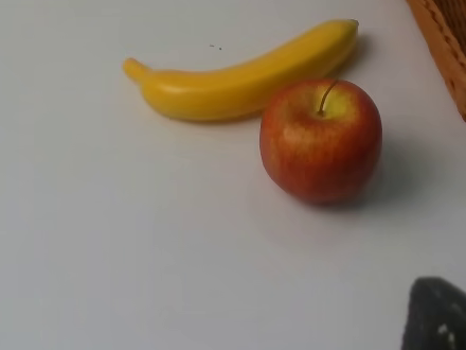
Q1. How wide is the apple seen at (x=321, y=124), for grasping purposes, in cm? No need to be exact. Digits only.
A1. 8

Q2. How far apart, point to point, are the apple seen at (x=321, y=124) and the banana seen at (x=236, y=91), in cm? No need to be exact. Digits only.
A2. 9

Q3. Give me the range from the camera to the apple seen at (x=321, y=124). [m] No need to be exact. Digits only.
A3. 0.40

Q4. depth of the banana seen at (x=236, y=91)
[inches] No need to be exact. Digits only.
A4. 19

